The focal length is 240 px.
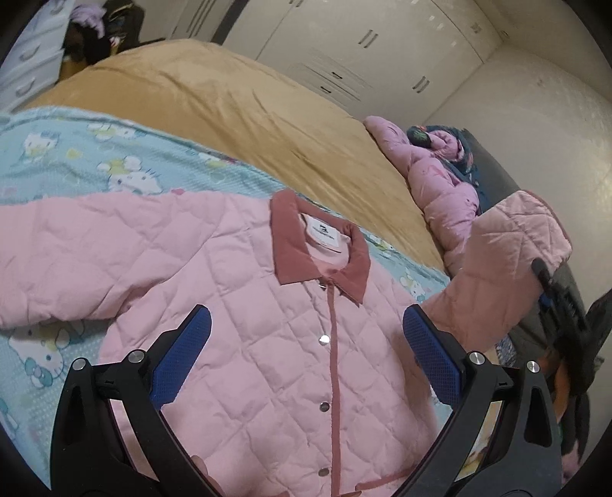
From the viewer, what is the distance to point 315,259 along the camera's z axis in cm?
41.7

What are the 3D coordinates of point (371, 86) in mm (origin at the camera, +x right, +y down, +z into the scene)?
(699, -1672, 2038)

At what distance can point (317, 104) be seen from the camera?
45.52 inches

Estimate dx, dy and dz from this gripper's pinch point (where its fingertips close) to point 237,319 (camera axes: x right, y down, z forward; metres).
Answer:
(-0.083, 0.058, 0.141)

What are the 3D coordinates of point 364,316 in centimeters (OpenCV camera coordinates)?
(10.5, 12.8, 39.6)

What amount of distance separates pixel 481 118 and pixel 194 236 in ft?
8.706

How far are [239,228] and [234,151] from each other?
9.18 inches

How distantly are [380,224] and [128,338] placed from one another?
0.671 meters

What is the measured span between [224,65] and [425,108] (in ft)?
7.813

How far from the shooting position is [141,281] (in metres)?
0.200

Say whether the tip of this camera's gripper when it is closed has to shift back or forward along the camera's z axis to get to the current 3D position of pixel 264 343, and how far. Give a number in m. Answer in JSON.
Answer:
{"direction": "forward", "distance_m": 0.144}

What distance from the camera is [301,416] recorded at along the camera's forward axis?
233 mm

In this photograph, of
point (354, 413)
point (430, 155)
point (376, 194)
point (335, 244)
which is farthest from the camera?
point (430, 155)

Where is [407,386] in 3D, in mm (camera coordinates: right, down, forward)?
(184, 258, 342)

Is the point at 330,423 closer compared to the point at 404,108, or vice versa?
the point at 330,423

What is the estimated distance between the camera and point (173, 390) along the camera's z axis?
0.214 ft

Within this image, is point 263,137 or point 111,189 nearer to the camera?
point 111,189

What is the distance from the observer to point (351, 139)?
1079 millimetres

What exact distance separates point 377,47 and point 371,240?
7.537 ft

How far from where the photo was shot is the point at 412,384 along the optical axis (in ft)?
1.150

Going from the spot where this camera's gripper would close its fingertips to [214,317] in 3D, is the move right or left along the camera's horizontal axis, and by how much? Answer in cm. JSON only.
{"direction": "left", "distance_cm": 10.8}

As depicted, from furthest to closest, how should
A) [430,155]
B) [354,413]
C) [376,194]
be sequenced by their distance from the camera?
1. [430,155]
2. [376,194]
3. [354,413]

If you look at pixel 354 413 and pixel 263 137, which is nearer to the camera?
pixel 354 413

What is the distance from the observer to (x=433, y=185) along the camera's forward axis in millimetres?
1009

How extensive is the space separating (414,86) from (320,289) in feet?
8.851

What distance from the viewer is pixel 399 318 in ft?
1.440

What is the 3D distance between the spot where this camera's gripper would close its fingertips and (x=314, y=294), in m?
0.232
